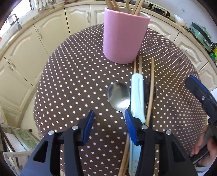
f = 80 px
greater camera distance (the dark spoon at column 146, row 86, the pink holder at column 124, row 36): The dark spoon.
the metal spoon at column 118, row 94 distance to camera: 0.149 m.
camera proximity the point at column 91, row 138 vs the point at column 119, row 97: The point at column 91, row 138.
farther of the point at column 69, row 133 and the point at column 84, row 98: The point at column 84, row 98.
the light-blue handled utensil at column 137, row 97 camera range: 0.137 m.
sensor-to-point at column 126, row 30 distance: 0.103 m.
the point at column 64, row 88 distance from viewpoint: 0.150 m.
